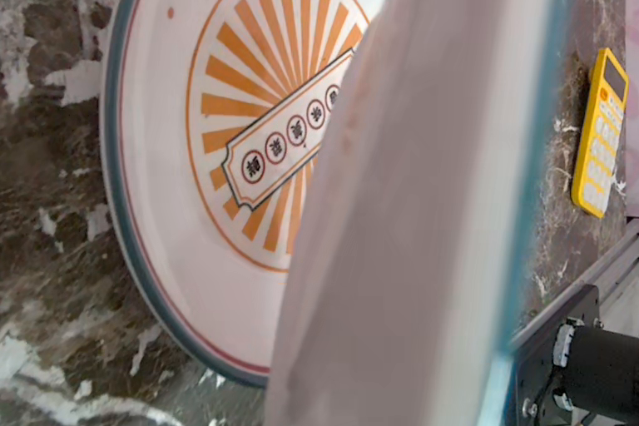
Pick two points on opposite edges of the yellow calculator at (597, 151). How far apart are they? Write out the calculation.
Physical size ≈ 14.5 cm
Edges: (587, 213), (614, 56)
Apparent size = √((614 - 587)² + (213 - 56)²) = 159 px
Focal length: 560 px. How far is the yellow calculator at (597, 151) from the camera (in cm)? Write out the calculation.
Depth = focal length · physical size / apparent size = 560 · 14.5 / 159 = 51.1 cm
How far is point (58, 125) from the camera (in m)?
0.172
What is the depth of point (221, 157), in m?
0.209
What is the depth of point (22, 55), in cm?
16.4
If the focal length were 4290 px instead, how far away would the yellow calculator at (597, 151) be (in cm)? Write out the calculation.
Depth = focal length · physical size / apparent size = 4290 · 14.5 / 159 = 391.2 cm
